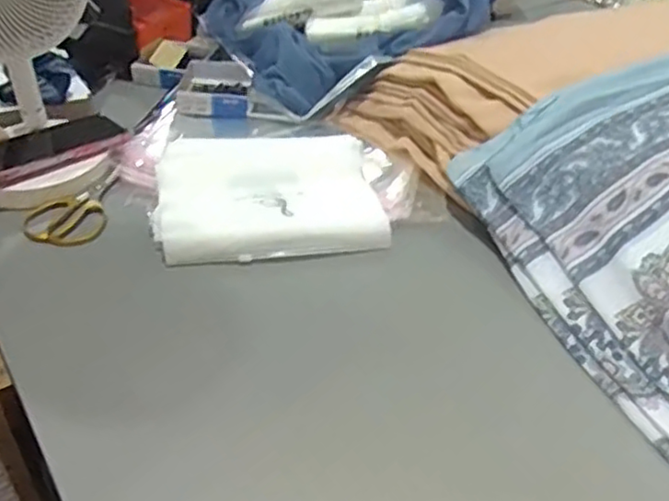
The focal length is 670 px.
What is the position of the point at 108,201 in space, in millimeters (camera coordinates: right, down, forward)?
(-253, -54, 741)

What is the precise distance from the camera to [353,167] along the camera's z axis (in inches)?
30.98

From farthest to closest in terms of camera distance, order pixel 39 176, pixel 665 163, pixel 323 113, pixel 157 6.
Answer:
pixel 157 6 → pixel 323 113 → pixel 39 176 → pixel 665 163

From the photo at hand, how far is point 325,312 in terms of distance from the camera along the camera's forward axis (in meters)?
0.649

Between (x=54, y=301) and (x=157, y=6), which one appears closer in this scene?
(x=54, y=301)

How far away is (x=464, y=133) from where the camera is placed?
2.533 ft

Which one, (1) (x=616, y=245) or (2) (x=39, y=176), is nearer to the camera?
(1) (x=616, y=245)

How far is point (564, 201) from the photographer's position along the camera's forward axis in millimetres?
647

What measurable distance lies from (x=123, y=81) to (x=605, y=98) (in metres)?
0.671

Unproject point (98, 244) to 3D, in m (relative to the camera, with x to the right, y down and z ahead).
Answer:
(-0.246, -0.007, 0.691)

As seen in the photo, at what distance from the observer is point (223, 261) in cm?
66.0

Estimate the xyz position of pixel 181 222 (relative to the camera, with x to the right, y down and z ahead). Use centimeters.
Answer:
(-15.3, -2.8, 66.4)

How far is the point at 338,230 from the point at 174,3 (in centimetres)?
58.3

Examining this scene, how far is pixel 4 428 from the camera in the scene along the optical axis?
1.768ft

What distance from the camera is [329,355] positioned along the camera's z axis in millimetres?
634

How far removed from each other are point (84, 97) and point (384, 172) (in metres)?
0.417

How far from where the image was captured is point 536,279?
0.622 metres

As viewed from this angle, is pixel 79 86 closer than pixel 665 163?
No

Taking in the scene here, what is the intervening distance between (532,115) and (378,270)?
223 mm

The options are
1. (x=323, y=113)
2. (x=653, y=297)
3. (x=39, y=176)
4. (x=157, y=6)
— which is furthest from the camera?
(x=157, y=6)

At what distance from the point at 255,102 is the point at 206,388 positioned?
43.3cm

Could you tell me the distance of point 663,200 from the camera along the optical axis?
606 mm

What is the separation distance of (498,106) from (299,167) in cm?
24.0
